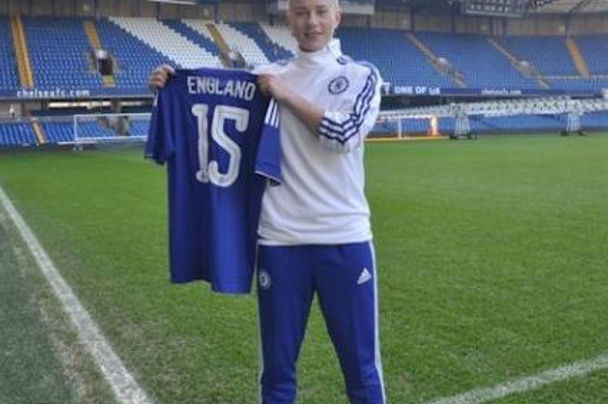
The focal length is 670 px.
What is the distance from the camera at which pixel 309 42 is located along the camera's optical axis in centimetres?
246

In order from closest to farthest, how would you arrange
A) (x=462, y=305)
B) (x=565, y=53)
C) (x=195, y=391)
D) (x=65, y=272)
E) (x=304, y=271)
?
1. (x=304, y=271)
2. (x=195, y=391)
3. (x=462, y=305)
4. (x=65, y=272)
5. (x=565, y=53)

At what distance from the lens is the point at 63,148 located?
36.2 metres

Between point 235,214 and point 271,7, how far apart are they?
45.6 metres

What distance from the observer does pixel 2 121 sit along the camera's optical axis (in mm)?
36999

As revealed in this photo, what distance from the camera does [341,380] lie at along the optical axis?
12.1ft

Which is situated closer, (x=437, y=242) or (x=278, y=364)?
(x=278, y=364)

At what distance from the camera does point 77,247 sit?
799 cm

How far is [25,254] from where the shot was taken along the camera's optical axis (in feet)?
25.1

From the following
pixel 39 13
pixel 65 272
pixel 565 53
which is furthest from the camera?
pixel 565 53

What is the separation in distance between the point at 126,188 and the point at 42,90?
2474cm

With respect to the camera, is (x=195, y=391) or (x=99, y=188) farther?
(x=99, y=188)

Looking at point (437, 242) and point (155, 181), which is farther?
point (155, 181)

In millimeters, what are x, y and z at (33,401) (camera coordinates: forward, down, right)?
(3525, 1047, -1418)

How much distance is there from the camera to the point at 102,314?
518cm

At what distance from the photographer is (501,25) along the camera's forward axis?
2216 inches

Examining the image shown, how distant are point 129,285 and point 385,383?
3.18 meters

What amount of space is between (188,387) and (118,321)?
1.51 metres

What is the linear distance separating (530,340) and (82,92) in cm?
3650

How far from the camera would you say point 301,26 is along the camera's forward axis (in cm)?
244

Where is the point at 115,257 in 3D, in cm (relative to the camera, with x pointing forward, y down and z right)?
(735, 60, -207)

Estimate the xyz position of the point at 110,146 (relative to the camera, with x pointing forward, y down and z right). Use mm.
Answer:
(36448, -2989, -10484)

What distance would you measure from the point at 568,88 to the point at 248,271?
5301 cm
